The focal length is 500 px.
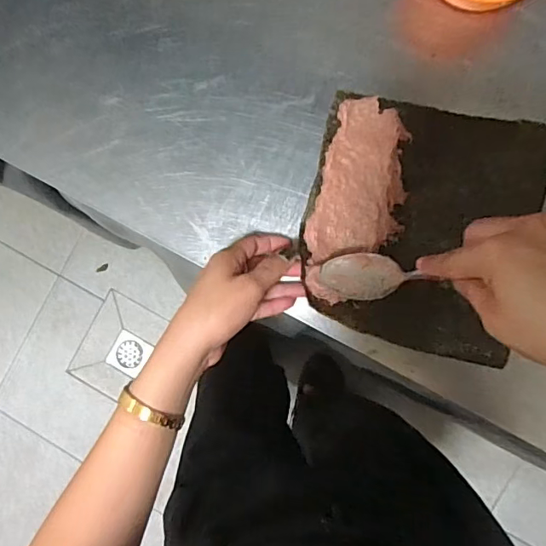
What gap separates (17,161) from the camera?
46.6 centimetres

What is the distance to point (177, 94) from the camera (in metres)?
0.470

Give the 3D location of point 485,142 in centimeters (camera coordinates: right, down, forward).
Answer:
(17.2, -10.8, 46.1)

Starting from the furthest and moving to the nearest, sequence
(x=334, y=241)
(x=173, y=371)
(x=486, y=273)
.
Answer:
1. (x=334, y=241)
2. (x=173, y=371)
3. (x=486, y=273)

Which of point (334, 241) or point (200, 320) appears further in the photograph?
point (334, 241)

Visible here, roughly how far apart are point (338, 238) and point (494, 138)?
15.2 centimetres

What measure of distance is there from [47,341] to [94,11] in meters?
1.020

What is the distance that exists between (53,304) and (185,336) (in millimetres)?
1088

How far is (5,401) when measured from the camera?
1263 mm

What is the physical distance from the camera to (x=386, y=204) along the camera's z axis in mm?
449

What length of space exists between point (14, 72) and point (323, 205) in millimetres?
333

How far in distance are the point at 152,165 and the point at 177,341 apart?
7.69 inches

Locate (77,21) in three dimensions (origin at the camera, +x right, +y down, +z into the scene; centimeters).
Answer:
(-19.5, -24.7, 47.9)

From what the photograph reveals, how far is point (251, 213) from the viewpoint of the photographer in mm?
463

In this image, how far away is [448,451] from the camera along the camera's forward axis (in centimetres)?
123.3

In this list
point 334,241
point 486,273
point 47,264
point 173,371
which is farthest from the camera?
point 47,264

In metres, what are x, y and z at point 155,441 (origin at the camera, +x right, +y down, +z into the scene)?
(-0.082, 0.116, 0.333)

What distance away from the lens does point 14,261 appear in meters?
1.304

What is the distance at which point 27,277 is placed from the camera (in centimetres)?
130.2

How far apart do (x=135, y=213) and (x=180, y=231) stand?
4.7 cm

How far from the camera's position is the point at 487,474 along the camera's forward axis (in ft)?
4.096

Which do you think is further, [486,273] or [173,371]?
[173,371]

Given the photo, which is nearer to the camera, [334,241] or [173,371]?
[173,371]
